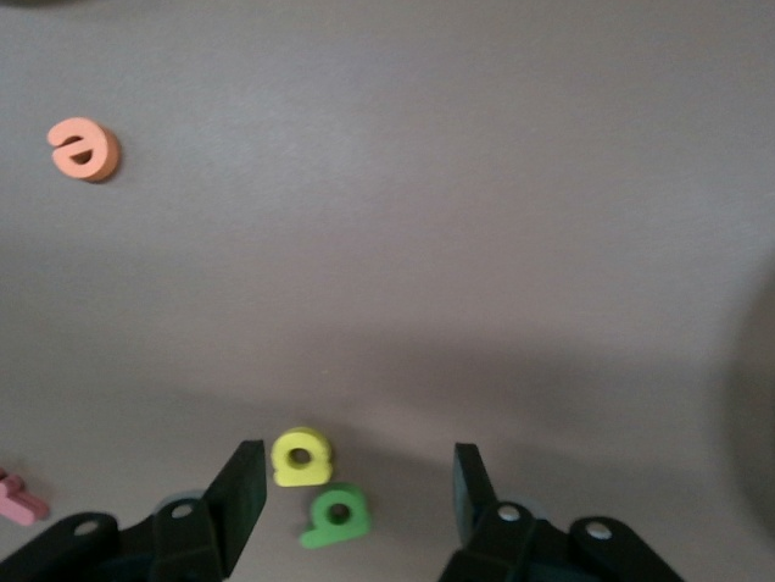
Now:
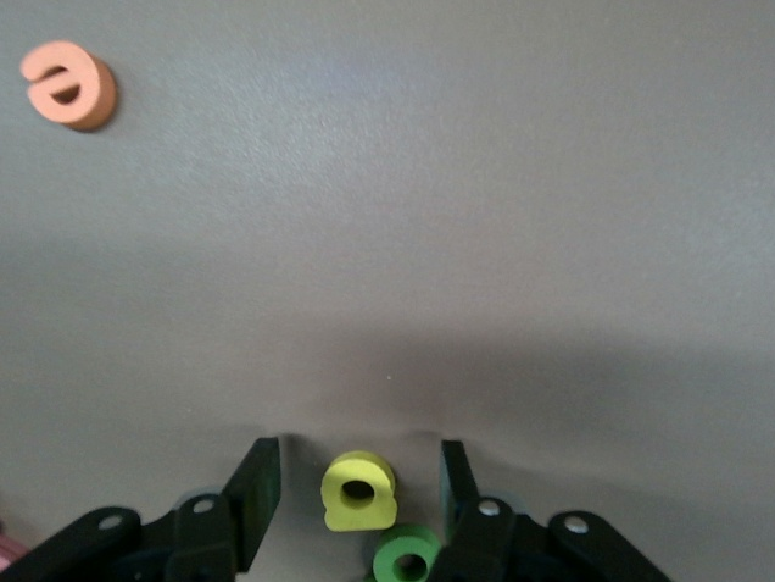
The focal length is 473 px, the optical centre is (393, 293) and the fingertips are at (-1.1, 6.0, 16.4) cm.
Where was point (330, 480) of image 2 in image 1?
[280, 447]
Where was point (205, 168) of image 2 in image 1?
[194, 202]
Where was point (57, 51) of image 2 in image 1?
[75, 125]
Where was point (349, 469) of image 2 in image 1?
[295, 439]
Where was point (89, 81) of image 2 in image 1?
[99, 146]
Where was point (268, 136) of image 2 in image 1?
[255, 170]
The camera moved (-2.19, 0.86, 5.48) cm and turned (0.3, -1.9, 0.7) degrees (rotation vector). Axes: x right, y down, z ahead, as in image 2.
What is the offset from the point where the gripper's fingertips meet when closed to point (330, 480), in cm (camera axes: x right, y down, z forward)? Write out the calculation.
Match in image 1: (280, 447)
Lens distortion: small
Without the rotation = (280, 447) rotated by (-0.3, 1.9, -0.7) degrees = (298, 450)
Disparity in x = 298 - 330 = -32 px
Pixels from centre = 298 - 393 = -95 px
Depth = (focal length · move right - pixels from centre · move ahead) / disparity = (473 · (-2.19) - (-95) · 5.48) / (-32) = (-1035.87 - (-520.6)) / (-32) = -515.27 / (-32) = 16.1 cm
Right of the camera = (x - centre x) · depth / focal length = (330 - 393) · 16.1 / 473 = -2.1 cm
Down from the camera = (y - centre y) · depth / focal length = (480 - 293) · 16.1 / 473 = 6.4 cm
From the fingertips = (right, down, depth) - fingertips = (-2.1, 6.4, 16.1) - (-1.1, 6.0, 16.4) = (-1.0, 0.4, -0.3) cm
Is that point where the fingertips would close? yes
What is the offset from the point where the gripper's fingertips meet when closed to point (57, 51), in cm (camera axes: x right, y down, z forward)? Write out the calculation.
Match in image 1: (75, 125)
Lens distortion: small
Without the rotation = (75, 125) rotated by (-0.3, 1.9, -0.7) degrees = (96, 135)
Disparity in y = 135 - 51 = 84 px
Pixels from centre = 135 - 293 = -158 px
Depth = (focal length · move down - pixels from centre · move ahead) / disparity = (473 · 0.86 - (-158) · 5.48) / 84 = (406.78 - (-865.84)) / 84 = 1272.62 / 84 = 15.2 cm
Right of the camera = (x - centre x) · depth / focal length = (57 - 393) · 15.2 / 473 = -10.8 cm
Down from the camera = (y - centre y) · depth / focal length = (51 - 293) · 15.2 / 473 = -7.8 cm
From the fingertips = (right, down, depth) - fingertips = (-10.8, -7.8, 15.2) - (-1.1, 6.0, 16.4) = (-9.7, -13.8, -1.2) cm
Is that point where the fingertips would close? no
